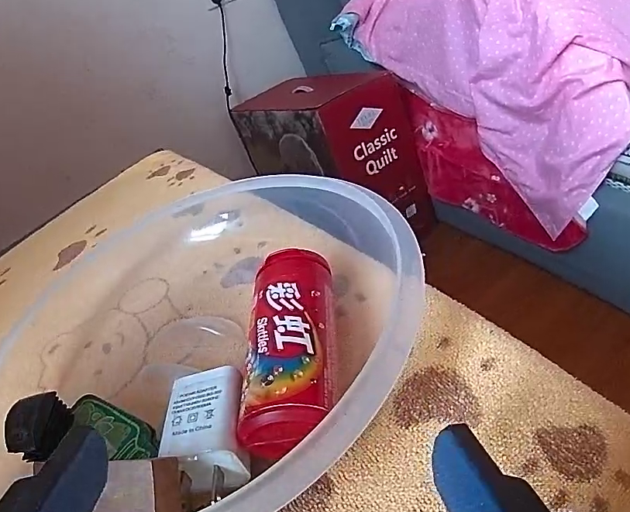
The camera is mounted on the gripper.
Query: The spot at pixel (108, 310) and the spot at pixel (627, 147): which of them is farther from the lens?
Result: spot at pixel (627, 147)
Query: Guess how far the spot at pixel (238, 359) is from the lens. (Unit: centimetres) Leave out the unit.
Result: 20.8
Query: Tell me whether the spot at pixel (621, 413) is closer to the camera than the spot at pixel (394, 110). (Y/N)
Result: Y
